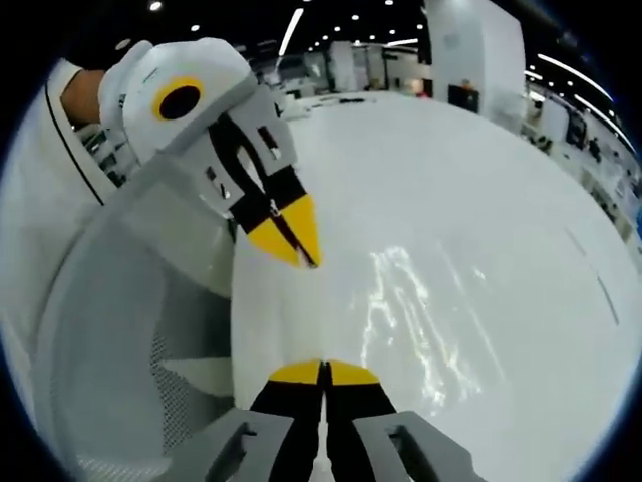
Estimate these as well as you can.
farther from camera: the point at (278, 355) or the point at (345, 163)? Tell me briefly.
The point at (345, 163) lies farther out.
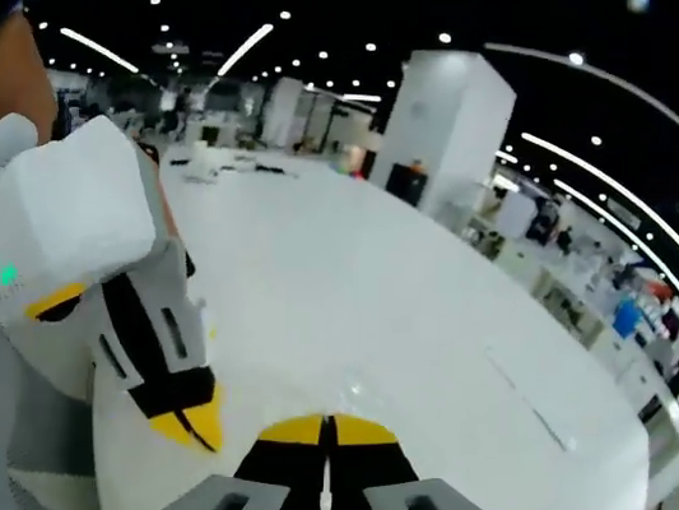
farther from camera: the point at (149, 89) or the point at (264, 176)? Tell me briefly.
The point at (149, 89) lies farther out.
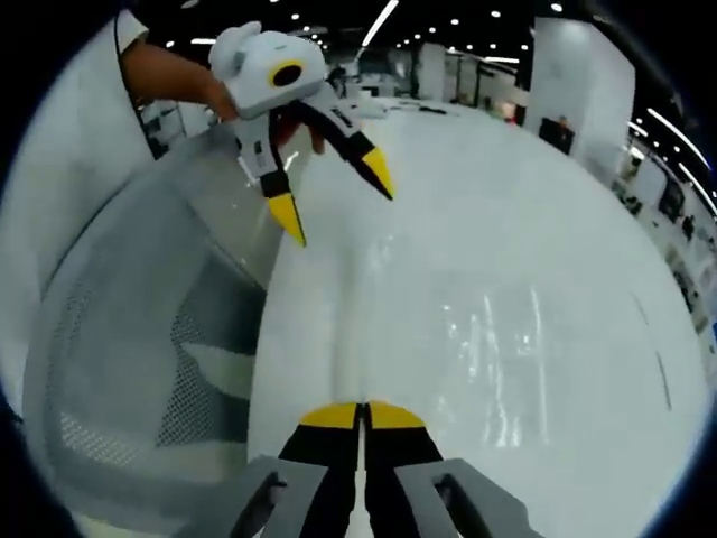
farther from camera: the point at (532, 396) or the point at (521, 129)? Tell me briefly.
The point at (521, 129) lies farther out.
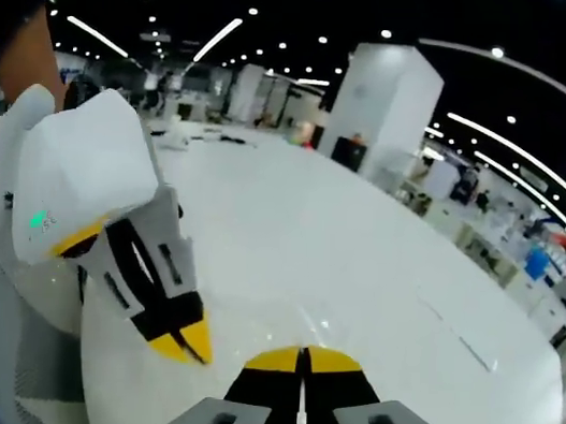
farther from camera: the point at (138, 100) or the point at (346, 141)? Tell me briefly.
The point at (138, 100) lies farther out.
